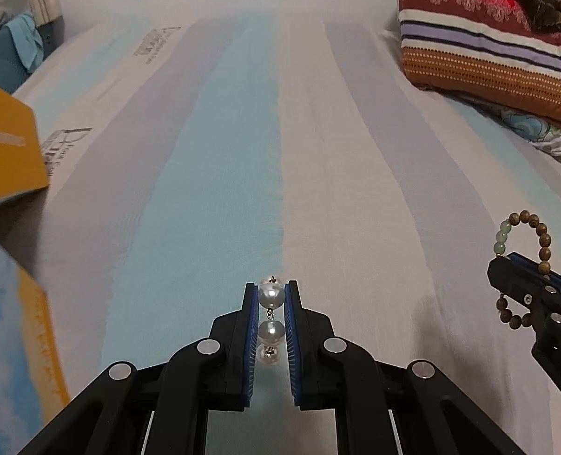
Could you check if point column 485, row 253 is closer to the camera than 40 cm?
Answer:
Yes.
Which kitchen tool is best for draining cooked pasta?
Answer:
A colander.
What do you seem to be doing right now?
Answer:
I seem to be handling a small piece of pearl-like jewellery with my gripper.
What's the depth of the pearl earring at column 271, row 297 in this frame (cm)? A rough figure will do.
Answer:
12 cm.
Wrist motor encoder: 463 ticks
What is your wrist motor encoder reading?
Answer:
My wrist motor encoder reads 463 ticks.
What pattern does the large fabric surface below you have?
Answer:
It has wide stripes in pale blue, grey and off-white.
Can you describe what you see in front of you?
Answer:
I see a large striped cloth surface with my black gripper fingers reaching in from the bottom, around a small piece with shiny round white beads. On the right, a ring of brown and greenish beads hangs from a black part. A folded dark red patterned fabric is in the top right corner, and yellow and blue objects are along the left edge.
